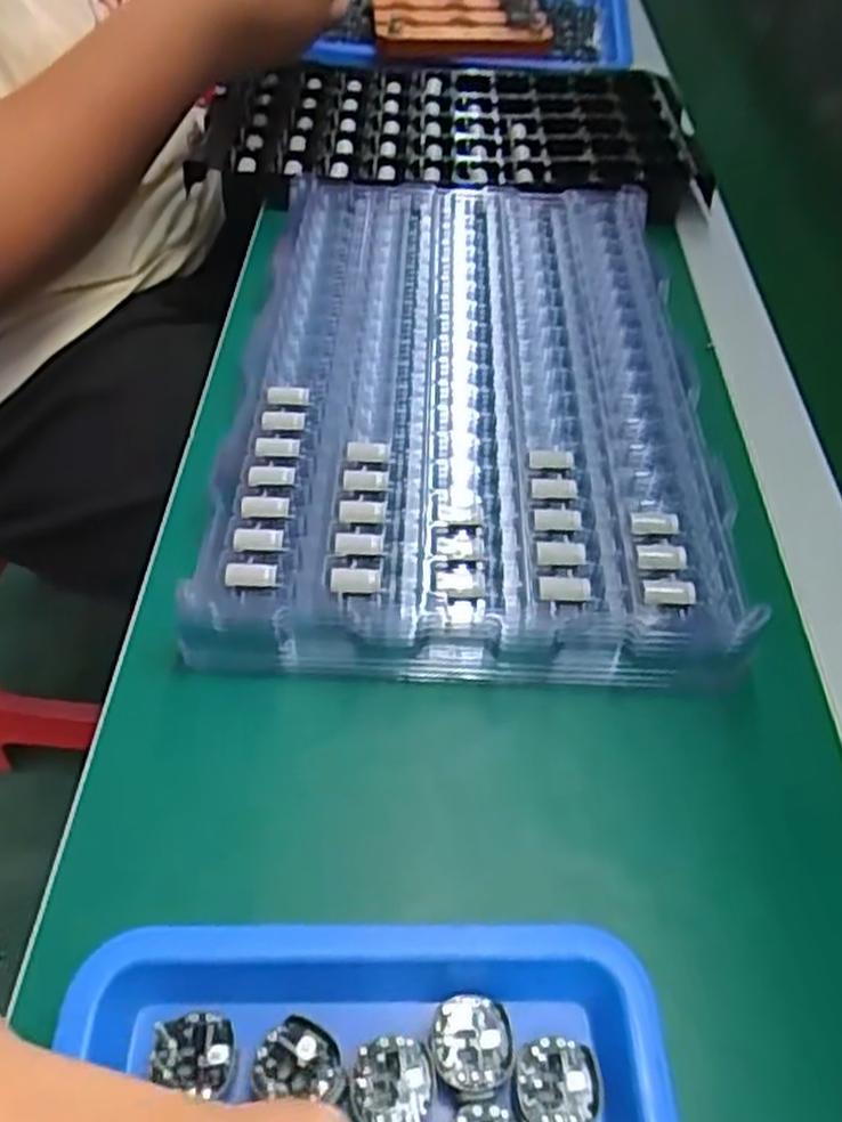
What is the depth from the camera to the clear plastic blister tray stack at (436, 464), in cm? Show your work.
Opposite edges: (178, 612), (767, 612)
True size across the view ≈ 31.6 cm
Size in pixels = 767 − 178 = 589 px
Focal length ≈ 870 px
Depth = focal length × true size ÷ size in pixels = 870 × 31.6 ÷ 589 = 46.7 cm
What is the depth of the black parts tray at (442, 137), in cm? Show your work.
Opposite edges: (202, 130), (699, 160)
True size across the view ≈ 37.7 cm
Size in pixels = √((699 − 202)² + (160 − 130)²) = 498 px
Depth = focal length × true size ÷ size in pixels = 870 × 37.7 ÷ 498 = 65.9 cm
